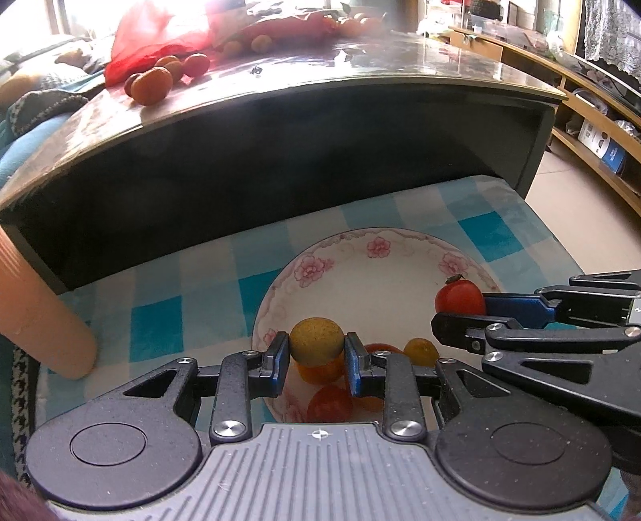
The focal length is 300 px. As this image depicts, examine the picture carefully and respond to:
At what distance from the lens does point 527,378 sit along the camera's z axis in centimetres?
7.4

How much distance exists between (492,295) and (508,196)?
0.733 ft

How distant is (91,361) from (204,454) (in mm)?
239

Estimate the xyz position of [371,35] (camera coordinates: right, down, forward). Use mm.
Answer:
(92, -421, 408)

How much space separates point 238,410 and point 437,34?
2.237m

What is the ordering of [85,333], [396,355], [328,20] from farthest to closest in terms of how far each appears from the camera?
1. [328,20]
2. [85,333]
3. [396,355]

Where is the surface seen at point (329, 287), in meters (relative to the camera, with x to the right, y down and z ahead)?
(0.007, 0.012, 0.236)

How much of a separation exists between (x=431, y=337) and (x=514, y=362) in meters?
0.130

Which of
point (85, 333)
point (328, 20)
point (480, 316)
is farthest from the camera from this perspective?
point (328, 20)

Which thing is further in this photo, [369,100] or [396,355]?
[369,100]

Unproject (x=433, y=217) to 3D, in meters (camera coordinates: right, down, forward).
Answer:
(0.115, -0.056, 0.289)

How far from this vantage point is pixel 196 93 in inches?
7.70

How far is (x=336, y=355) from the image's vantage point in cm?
14.8

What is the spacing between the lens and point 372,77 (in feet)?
0.619

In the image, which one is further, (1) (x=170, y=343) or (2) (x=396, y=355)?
(1) (x=170, y=343)

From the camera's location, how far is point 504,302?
14.5 cm

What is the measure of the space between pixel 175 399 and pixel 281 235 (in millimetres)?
223

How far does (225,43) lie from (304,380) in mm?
425

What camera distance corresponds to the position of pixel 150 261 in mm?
275

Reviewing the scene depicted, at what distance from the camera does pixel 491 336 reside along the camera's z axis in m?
0.106

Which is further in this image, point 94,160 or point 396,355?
point 94,160

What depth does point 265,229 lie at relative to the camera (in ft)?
0.938

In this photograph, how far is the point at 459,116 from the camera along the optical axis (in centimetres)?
24.1
